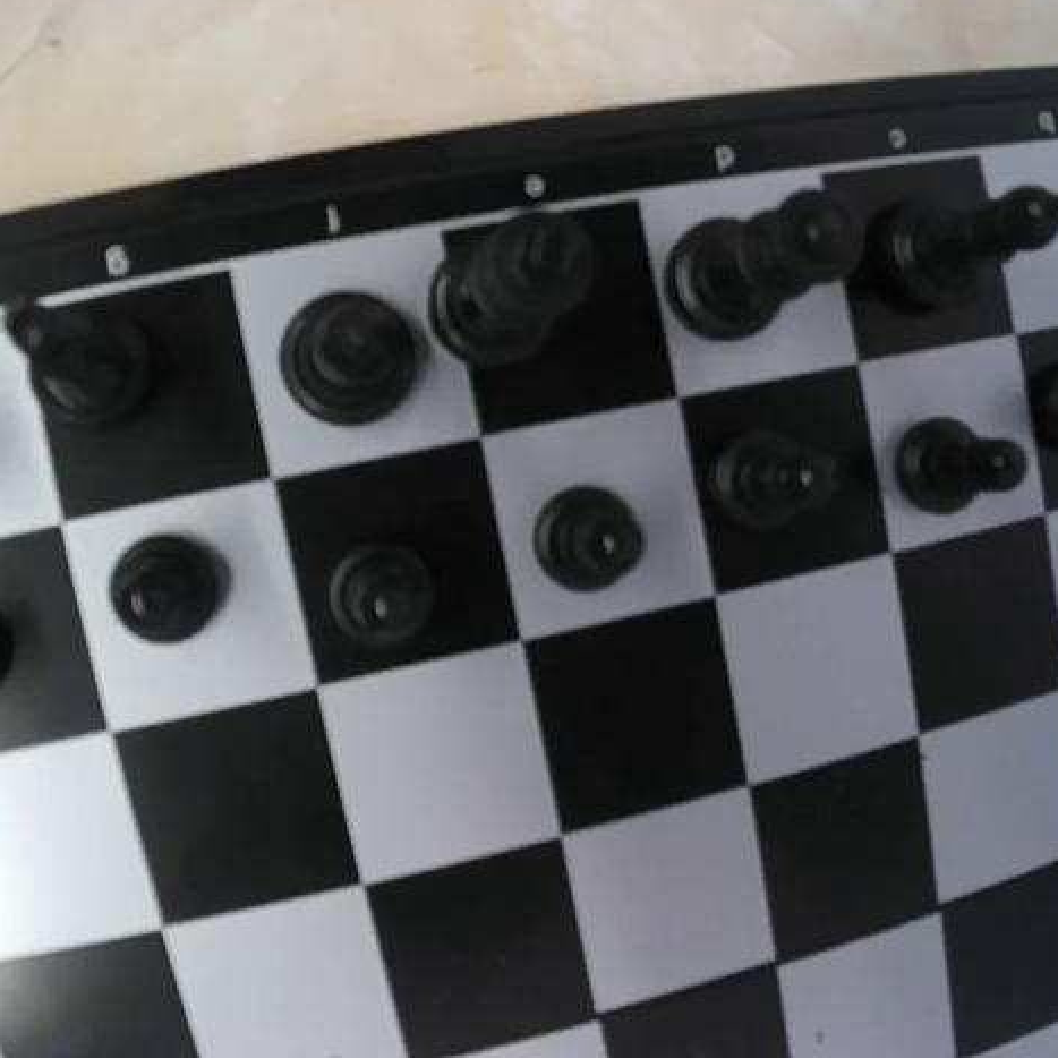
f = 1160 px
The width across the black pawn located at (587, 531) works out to 0.6 in.
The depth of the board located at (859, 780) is 7.3 in.
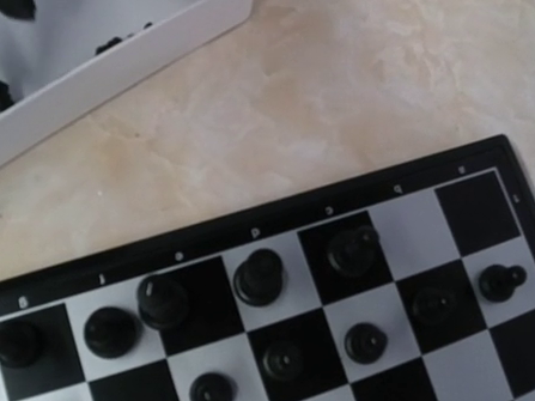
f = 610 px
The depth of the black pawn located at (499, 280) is 9.6 in.
